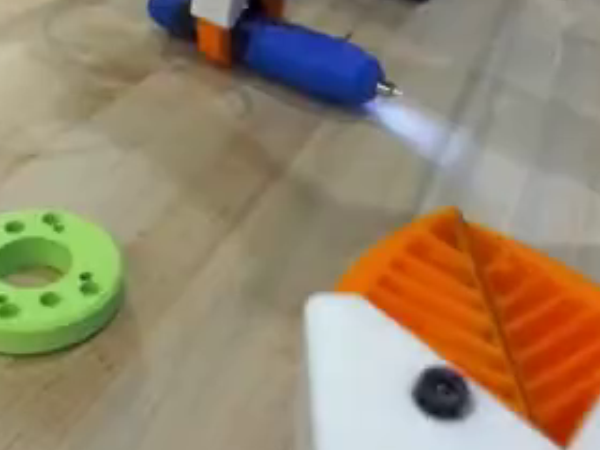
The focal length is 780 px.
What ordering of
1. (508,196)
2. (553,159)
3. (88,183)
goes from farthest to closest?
(553,159)
(508,196)
(88,183)

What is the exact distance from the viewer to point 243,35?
0.598m

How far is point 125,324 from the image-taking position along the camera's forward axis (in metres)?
0.381

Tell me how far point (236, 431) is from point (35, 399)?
0.089 meters

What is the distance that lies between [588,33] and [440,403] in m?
0.762

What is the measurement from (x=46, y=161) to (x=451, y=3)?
48.6 cm

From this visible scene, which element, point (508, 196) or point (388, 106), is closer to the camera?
point (508, 196)

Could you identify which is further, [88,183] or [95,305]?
[88,183]

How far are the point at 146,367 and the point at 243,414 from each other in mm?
51

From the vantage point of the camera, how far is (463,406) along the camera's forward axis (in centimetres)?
11.1

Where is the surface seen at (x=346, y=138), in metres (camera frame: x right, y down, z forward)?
(0.032, -0.062, 0.556)

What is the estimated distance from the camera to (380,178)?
51.9 centimetres

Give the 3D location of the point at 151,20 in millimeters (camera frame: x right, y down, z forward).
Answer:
(-129, -177, 664)

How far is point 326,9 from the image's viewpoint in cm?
74.2

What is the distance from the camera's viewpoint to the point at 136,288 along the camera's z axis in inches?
15.85

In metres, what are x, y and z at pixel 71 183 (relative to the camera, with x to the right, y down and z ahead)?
(-0.138, -0.025, 0.465)

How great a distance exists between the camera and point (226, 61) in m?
0.605

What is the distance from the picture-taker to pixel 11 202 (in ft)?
1.455

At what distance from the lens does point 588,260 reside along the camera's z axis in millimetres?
481

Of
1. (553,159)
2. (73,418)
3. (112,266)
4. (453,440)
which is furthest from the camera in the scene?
(553,159)

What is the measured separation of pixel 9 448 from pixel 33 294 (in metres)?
0.072

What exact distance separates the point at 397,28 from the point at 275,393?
0.460 m

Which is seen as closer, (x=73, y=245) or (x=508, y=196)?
(x=73, y=245)
